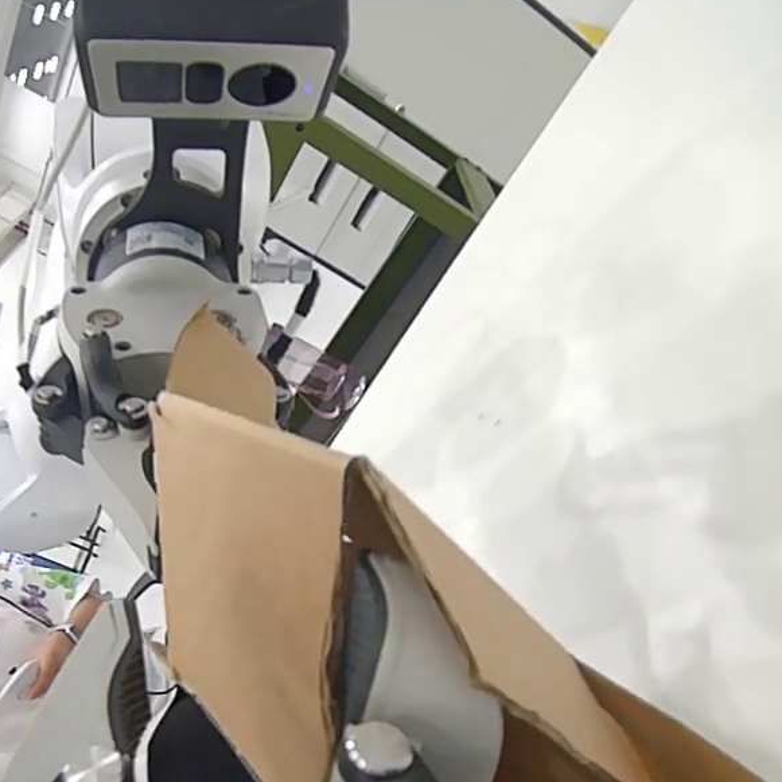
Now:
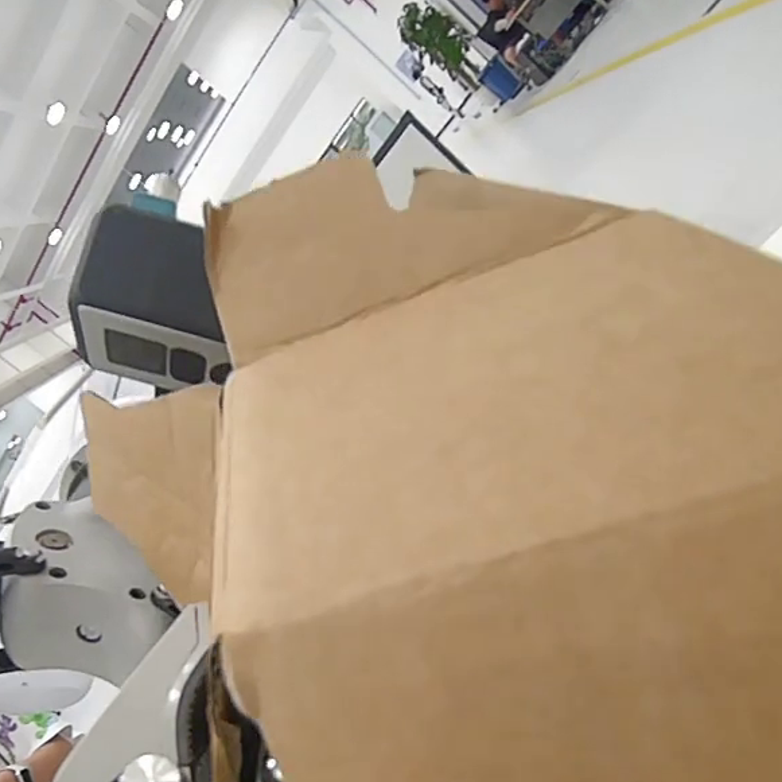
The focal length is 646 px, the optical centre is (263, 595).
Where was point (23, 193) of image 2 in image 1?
out of view
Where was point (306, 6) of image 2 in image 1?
out of view
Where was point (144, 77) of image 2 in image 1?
out of view
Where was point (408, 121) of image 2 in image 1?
out of view
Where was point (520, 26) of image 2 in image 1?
out of view
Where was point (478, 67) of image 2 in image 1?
out of view
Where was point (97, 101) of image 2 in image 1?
out of view
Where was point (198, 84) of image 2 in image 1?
out of view
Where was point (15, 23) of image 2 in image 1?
out of view
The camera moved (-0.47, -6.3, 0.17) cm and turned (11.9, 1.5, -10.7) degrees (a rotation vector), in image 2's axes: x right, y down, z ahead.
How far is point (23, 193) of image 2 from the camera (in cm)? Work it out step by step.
Match in image 1: out of view, so can't triangulate
Depth ≈ 573.5 cm
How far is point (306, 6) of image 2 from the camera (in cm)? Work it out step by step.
Match in image 1: out of view, so can't triangulate
Depth ≈ 398.7 cm
